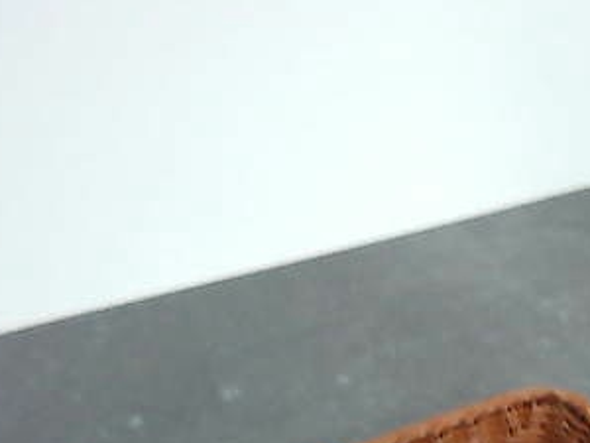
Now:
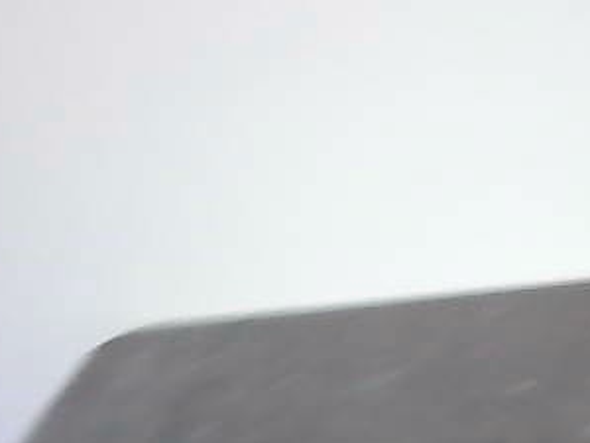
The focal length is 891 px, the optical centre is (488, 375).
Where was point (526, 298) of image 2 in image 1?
[137, 315]
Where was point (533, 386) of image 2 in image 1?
[149, 419]
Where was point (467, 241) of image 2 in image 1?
[55, 262]
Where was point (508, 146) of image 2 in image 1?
[80, 155]
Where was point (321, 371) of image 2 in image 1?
out of view
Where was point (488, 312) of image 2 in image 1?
[95, 337]
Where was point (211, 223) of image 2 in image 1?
out of view
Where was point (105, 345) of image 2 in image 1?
out of view
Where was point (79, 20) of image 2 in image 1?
out of view
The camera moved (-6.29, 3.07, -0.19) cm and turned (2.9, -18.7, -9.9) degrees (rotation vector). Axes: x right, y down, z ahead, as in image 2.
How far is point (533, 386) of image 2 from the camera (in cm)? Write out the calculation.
Match in image 1: (149, 419)
Lens distortion: small
Without the rotation = (149, 419) rotated by (-2.9, 18.7, 9.9) degrees = (447, 429)
Parallax in x = 447 − 533 = -86 px
Pixels from centre = 447 − 488 = -41 px
Depth = (focal length × move right − pixels from centre × move ahead) / parallax = (891 × (-6.29) − (-41) × (-0.19)) / (-86) = (-5604.39 − 7.79) / (-86) = -5612.18 / (-86) = 65.3 cm
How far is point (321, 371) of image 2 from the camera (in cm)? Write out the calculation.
Match in image 1: out of view, so can't triangulate
Depth ≈ 72.0 cm
